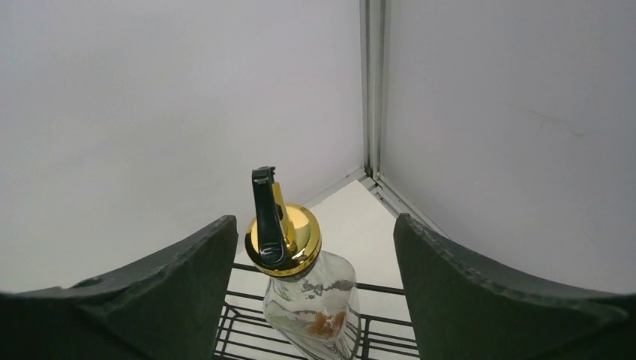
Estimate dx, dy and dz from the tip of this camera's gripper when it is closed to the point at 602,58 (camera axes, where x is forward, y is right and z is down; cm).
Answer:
(11.0, 23.0, -11.8)

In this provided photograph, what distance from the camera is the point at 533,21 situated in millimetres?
289

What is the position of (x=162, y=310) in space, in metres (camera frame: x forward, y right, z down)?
(0.078, -0.038, 0.031)

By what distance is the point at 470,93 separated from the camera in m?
0.390

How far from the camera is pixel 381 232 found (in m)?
0.593

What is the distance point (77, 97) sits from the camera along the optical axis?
0.314 meters

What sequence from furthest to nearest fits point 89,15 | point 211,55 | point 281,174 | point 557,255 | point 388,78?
point 281,174, point 388,78, point 557,255, point 211,55, point 89,15

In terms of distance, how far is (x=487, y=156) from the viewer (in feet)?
1.373

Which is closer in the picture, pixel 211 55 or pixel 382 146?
pixel 211 55

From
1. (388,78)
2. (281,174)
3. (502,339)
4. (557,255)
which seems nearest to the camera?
(502,339)

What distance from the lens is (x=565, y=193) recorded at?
346 millimetres

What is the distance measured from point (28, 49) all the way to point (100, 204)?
0.619 feet

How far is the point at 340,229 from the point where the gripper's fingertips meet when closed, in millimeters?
464

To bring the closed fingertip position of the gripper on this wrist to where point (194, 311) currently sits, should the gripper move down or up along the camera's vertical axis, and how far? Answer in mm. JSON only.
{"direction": "down", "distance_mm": 21}

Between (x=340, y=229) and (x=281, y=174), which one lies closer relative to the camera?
(x=281, y=174)

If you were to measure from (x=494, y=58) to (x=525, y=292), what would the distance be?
13.71 inches

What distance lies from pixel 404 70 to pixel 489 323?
1.492 ft

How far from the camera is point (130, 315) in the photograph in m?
0.064

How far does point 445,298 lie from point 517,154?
0.351m

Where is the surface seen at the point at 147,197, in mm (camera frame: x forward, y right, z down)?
(431, -229, 20)

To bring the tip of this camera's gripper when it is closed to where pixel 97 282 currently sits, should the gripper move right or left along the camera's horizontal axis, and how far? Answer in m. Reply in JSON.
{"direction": "left", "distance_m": 0.051}

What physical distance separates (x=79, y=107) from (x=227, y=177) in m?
0.211

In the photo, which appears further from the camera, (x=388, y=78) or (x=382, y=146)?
(x=382, y=146)

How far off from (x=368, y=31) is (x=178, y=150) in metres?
0.307

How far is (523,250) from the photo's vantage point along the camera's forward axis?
442mm

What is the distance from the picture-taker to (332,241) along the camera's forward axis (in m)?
0.594

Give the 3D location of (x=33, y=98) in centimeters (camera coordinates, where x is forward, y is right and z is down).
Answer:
(29.5, -26.2, -7.7)
